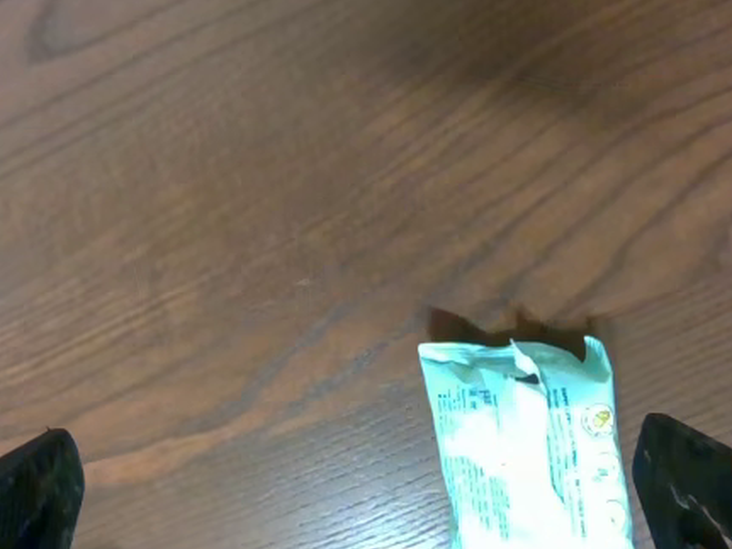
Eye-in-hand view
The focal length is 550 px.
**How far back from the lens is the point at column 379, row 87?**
I'd say 10.4 inches.

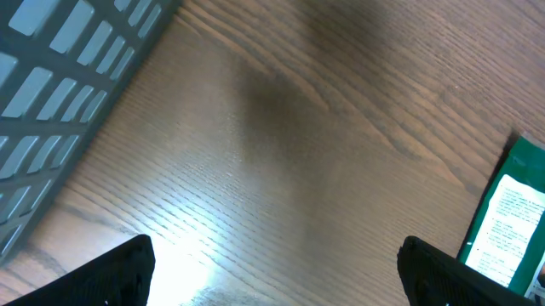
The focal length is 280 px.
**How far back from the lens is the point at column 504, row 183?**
I'd say 10.7 inches.

